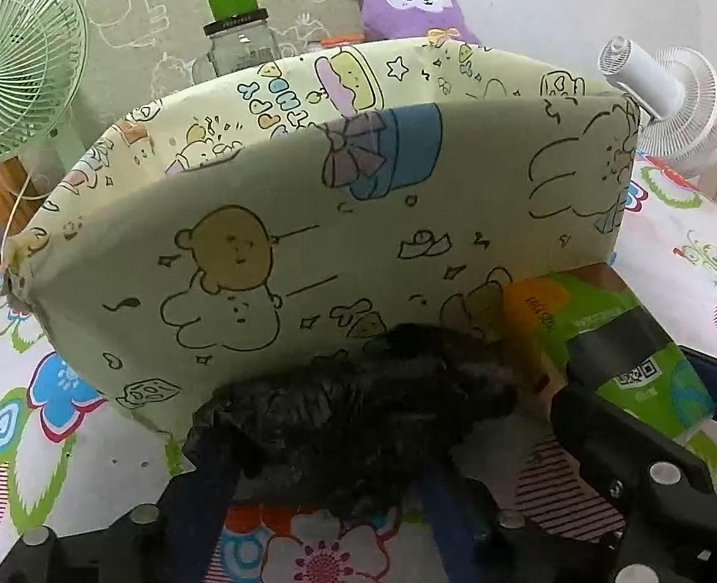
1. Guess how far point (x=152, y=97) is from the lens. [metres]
0.449 metres.
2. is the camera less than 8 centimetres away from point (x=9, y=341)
Nope.
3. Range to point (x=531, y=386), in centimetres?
11.8 centimetres.
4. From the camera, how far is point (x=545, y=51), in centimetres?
56.2 centimetres.
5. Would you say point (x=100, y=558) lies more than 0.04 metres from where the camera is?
Yep.
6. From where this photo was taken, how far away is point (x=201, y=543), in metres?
0.064 metres.
